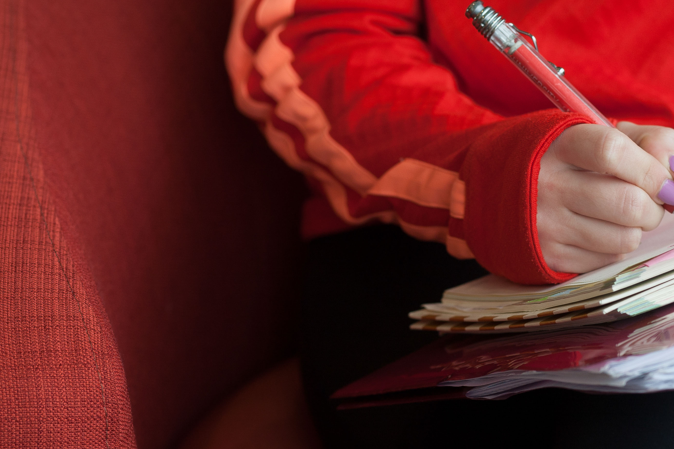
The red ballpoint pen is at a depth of 15.9 inches.
